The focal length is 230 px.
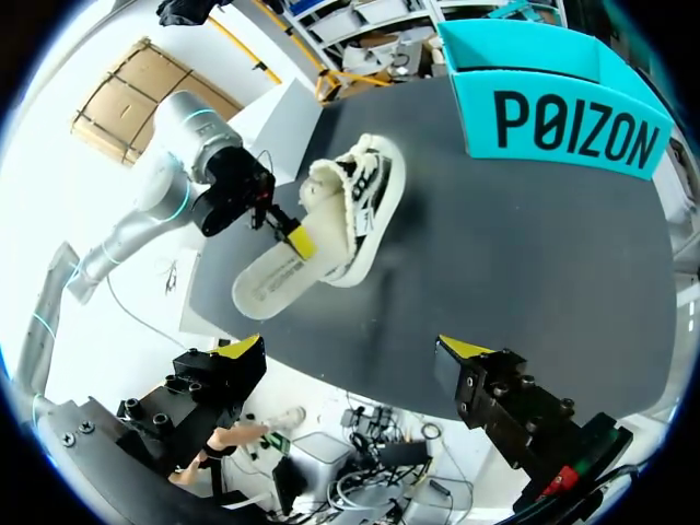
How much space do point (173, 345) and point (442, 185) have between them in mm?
1802

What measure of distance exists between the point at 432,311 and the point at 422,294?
0.026 metres

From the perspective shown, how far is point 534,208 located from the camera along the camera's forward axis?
23.7 centimetres

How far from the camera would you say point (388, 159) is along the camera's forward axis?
32.7 centimetres

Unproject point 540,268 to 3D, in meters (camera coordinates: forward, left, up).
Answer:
(0.214, -0.233, -0.011)

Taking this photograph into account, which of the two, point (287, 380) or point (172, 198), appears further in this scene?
point (287, 380)

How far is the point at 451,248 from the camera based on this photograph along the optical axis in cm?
28.5

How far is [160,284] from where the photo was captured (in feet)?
3.703

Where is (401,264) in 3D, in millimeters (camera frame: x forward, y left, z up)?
(313, -69, -6)

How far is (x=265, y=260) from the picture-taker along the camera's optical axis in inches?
10.17

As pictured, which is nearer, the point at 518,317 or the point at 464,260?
the point at 518,317

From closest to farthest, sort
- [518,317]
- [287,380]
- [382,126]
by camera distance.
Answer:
[518,317] → [382,126] → [287,380]

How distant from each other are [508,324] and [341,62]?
9.778 ft

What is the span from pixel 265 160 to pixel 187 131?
22.1 cm

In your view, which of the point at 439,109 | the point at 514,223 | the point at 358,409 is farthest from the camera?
the point at 358,409

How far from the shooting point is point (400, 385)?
0.258 m

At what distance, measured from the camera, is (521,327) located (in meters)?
0.208

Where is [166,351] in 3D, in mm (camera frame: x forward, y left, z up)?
(1141, 1300, -647)

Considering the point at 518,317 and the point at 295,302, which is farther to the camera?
the point at 295,302

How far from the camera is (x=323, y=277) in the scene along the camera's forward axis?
0.302m

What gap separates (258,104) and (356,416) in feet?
4.056

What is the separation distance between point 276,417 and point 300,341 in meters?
1.151

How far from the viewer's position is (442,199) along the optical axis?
1.026ft
